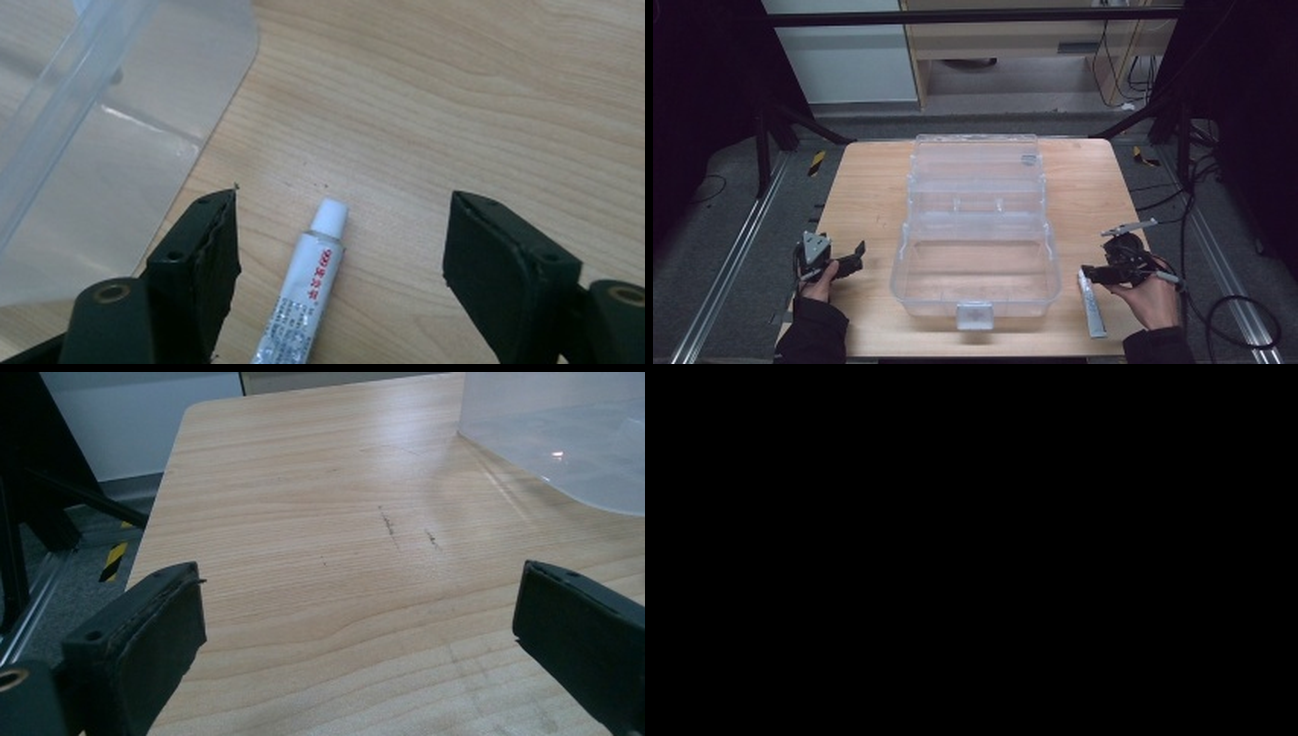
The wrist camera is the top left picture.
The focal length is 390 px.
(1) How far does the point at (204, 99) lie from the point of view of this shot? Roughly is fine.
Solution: roughly 19 cm
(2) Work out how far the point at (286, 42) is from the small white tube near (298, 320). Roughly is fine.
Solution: roughly 15 cm
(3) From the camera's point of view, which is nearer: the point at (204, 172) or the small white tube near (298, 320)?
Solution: the small white tube near (298, 320)
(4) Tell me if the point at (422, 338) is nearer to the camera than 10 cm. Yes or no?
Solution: no
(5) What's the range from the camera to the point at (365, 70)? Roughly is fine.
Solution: roughly 21 cm
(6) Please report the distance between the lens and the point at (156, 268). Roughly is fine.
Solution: roughly 7 cm
